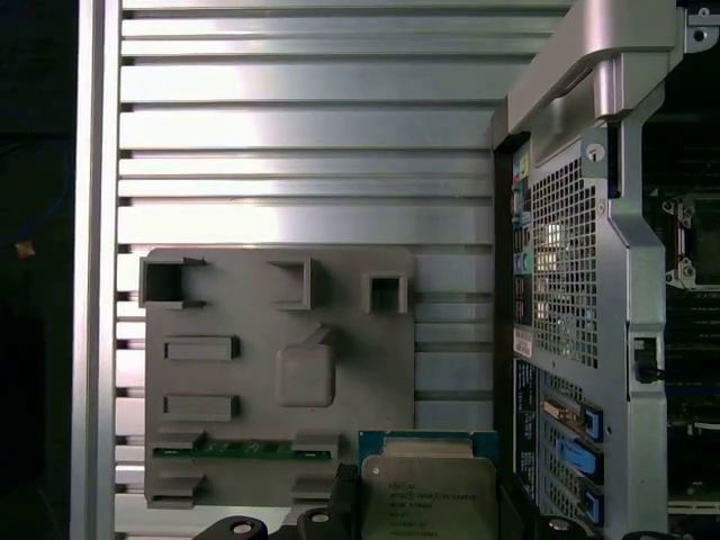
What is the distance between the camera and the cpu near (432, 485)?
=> The cpu near (432, 485) sits about 121 millimetres away.
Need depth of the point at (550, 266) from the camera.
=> It's 275 millimetres away.
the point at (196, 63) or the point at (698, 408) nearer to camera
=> The point at (698, 408) is nearer.
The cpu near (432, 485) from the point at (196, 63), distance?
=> Roughly 376 millimetres in a straight line.
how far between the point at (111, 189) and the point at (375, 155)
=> Around 221 millimetres.
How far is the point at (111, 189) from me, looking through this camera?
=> Maybe 368 millimetres.
